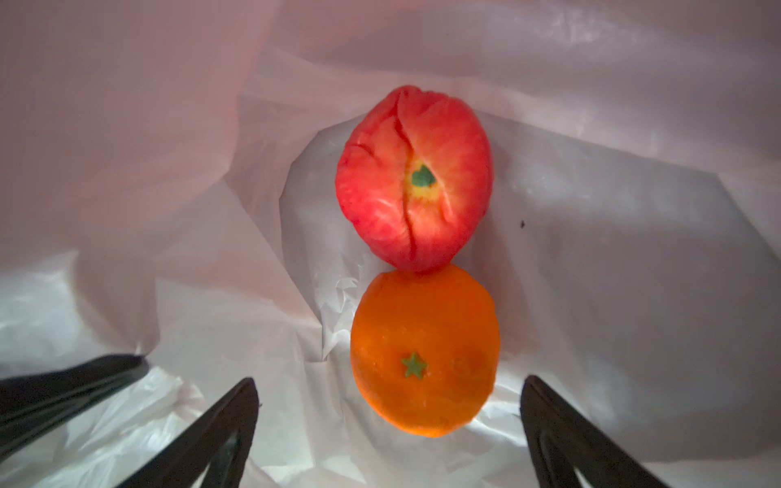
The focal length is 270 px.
moving the gripper right: does that increase its distance from the plastic bag at (625, 173)? Answer: nope
Measured directly from the gripper's fingertips, is the orange at (424, 338) more than 4cm away? Answer: nope
where is the red apple at (416, 166) relative to the orange at (424, 338) in camera left/right, up/down, forward/back terms? No need to be exact. Answer: left: 0cm, up: 6cm, back: 0cm
In image coordinates, must the plastic bag at (625, 173) move up or down to reach the orange at (424, 338)? Answer: down
Would a 14cm forward shift leave the gripper's fingertips beyond the plastic bag at (625, 173)? Answer: yep
